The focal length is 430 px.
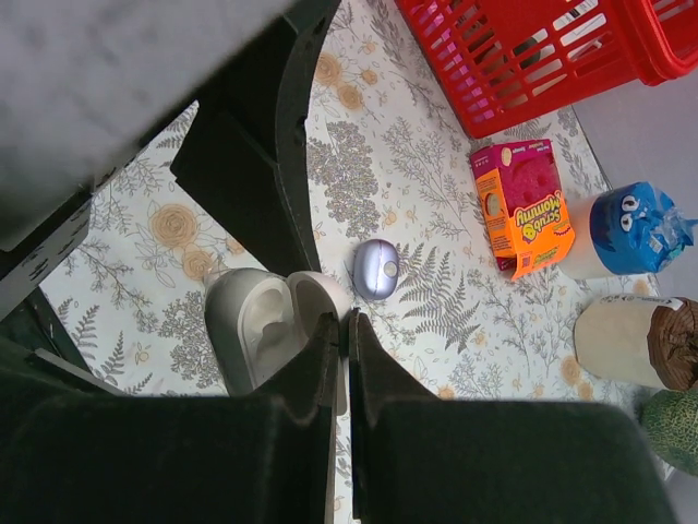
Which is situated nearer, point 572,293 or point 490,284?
point 490,284

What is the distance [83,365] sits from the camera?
34.4 cm

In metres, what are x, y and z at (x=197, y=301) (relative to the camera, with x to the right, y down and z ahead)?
(-0.137, 0.032, 0.386)

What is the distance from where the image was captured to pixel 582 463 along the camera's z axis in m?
0.03

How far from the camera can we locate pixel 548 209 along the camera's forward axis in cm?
53.1

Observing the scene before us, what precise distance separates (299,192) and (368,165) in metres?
0.35

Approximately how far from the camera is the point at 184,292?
0.38 m

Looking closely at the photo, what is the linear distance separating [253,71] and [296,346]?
0.10 m

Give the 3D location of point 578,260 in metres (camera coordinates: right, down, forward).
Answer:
(0.301, -0.008, 0.560)

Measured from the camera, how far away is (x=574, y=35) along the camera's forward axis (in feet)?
1.24

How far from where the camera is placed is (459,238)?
521 mm

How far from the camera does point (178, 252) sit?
1.259 feet

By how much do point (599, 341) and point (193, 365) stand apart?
0.49 m

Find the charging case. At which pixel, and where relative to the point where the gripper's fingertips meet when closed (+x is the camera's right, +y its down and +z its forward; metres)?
(377,269), offset (0.030, -0.017, 0.287)

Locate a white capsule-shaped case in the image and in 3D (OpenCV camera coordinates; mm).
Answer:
(260, 328), at (-29, 20, 139)

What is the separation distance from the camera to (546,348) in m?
0.56

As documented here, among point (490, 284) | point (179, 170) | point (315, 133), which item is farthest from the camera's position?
point (490, 284)

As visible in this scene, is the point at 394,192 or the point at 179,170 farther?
the point at 394,192

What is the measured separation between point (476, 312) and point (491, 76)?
269mm
